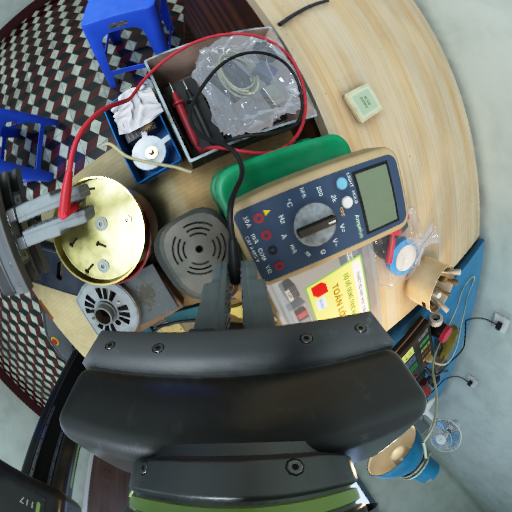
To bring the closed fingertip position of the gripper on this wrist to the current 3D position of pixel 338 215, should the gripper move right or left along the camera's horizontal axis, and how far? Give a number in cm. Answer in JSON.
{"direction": "right", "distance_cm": 9.1}

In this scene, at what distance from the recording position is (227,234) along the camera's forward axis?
0.734 ft

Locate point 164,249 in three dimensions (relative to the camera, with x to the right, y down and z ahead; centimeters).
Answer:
(-9.3, -0.7, 21.0)

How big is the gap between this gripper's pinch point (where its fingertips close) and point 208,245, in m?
0.072

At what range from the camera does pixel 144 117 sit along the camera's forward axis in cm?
22.5

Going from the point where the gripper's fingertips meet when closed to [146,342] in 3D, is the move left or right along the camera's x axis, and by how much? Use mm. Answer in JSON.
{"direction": "left", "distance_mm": 24}

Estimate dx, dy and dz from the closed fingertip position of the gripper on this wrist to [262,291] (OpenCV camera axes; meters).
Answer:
(0.019, 0.007, -0.043)

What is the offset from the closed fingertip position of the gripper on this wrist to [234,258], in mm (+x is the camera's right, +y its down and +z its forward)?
(1, -11, -15)

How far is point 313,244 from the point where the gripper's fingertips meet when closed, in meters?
0.077

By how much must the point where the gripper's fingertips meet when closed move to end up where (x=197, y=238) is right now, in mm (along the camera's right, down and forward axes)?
(-44, -30, 54)

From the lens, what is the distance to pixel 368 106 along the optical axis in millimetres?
258

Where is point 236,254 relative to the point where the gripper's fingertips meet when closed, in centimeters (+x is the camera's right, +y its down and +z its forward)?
(0.2, -1.4, -1.5)

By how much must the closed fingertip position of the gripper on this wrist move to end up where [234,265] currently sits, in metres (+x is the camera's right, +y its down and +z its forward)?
(0.001, -0.006, -0.014)

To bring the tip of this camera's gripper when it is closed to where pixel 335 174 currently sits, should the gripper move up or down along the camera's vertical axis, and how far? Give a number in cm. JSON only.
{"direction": "up", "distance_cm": 8.4}

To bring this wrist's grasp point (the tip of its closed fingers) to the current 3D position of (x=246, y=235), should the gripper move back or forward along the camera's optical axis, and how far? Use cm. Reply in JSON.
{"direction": "forward", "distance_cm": 3.0}

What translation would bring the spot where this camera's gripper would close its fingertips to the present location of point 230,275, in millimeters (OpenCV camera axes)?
(-3, 1, -10)

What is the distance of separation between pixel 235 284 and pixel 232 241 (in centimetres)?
3.2

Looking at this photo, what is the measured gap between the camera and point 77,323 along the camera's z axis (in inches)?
12.37
